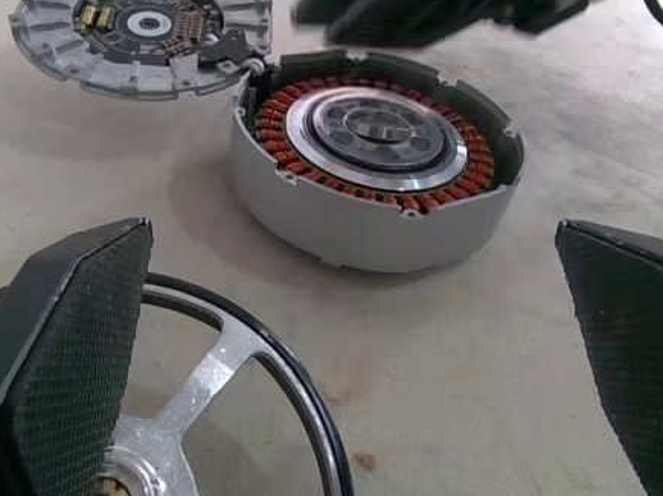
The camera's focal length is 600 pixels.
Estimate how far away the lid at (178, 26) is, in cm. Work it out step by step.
Actual size ≈ 8.3 cm
Edges: (15, 9), (271, 37)
Size in the image = √((271 - 15)² + (37 - 9)²) = 258 px
Distance = focal length × actual size / size in the image = 600 × 8.3 / 258 = 19.3 cm
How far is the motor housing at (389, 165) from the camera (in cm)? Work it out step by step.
Actual size ≈ 8.0 cm
Edges: (230, 134), (514, 191)
Size in the image = √((514 - 230)² + (191 - 134)²) = 290 px
Distance = focal length × actual size / size in the image = 600 × 8.0 / 290 = 16.6 cm
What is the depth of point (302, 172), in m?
0.165
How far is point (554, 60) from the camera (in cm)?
29.8
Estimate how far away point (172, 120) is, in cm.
20.9
